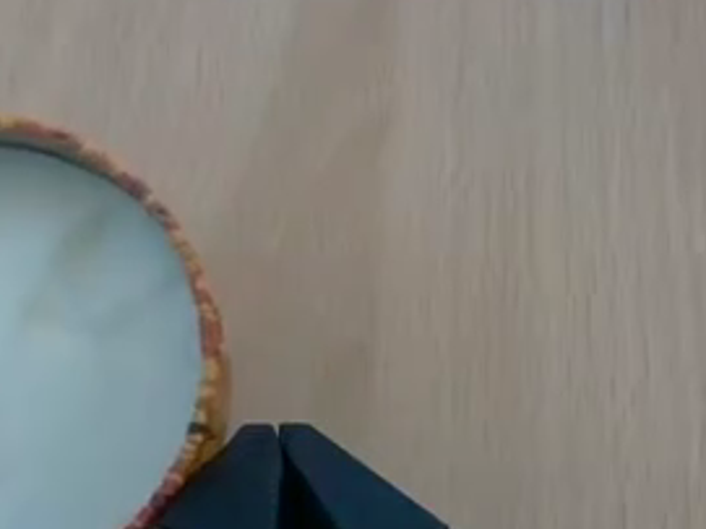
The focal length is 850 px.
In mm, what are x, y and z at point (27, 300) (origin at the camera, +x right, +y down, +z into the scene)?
(-39, 4, 95)

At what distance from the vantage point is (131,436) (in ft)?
0.297

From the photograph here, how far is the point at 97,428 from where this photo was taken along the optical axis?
90 millimetres

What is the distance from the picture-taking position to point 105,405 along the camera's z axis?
9.2 cm

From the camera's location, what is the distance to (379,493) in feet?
0.275

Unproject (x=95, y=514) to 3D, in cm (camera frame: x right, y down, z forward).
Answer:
(-2.8, 2.7, 8.6)

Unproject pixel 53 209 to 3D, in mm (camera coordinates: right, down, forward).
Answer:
(-37, -7, 100)

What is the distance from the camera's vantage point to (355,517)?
78 mm

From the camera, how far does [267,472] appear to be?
0.286ft

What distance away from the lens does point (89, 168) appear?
0.333ft

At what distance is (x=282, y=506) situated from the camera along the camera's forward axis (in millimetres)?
83

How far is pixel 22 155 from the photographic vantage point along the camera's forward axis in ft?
0.334
